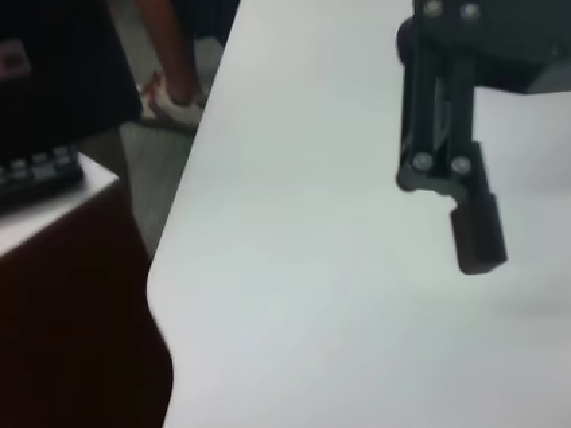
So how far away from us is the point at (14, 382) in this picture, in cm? 71.1
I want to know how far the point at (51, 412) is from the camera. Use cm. 75.4
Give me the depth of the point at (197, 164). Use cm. 39.2
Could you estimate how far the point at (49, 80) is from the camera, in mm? 603
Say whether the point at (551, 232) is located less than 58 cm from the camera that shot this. yes
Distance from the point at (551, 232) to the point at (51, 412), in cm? 56.5
